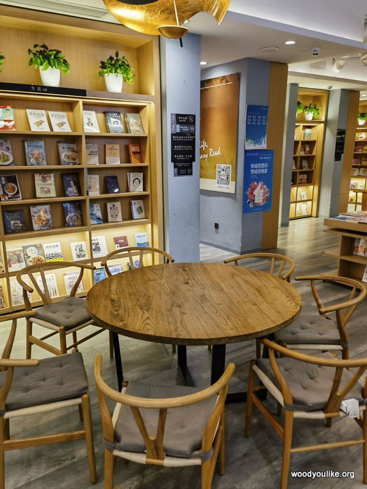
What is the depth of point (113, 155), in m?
4.09
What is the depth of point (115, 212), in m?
4.23
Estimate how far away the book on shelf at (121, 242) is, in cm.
433.6
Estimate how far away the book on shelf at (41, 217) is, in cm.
378.5
